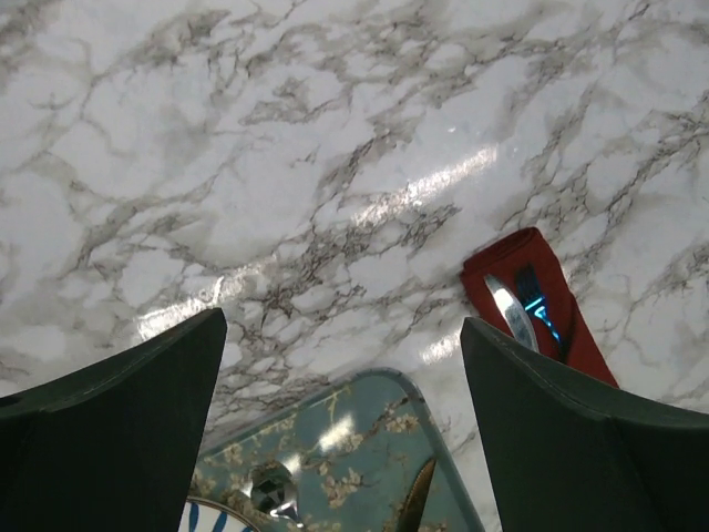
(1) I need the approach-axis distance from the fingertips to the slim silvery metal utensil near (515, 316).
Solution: Close to 5.9 in.
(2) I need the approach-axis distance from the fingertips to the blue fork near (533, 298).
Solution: Close to 6.5 in.
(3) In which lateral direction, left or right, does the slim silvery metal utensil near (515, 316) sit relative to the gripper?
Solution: Right, no doubt.
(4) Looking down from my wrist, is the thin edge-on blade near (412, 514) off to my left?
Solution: No.
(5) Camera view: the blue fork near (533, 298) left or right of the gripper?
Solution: From what I can see, right.
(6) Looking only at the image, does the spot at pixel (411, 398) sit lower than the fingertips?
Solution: Yes.
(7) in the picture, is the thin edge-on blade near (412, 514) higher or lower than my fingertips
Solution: The thin edge-on blade near (412, 514) is lower in the picture.
